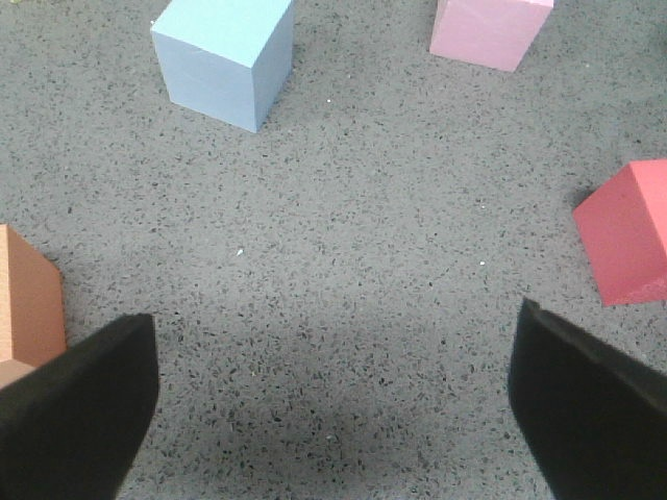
Seen from the camera, the point at x=191, y=72 lies at a depth of 12 inches.
Comparing the point at x=202, y=242 and the point at x=303, y=102, the more distant object is the point at x=303, y=102.
Looking through the camera, the point at x=403, y=158 is about 13 inches away.
The 3D distance between the point at x=224, y=150 and the point at x=607, y=58 comes to 11 inches.
From the viewpoint of this photo, the point at x=529, y=199 is 13 inches away.
The point at x=224, y=150 and the point at x=607, y=58 differ in depth, and the closer of them is the point at x=224, y=150.
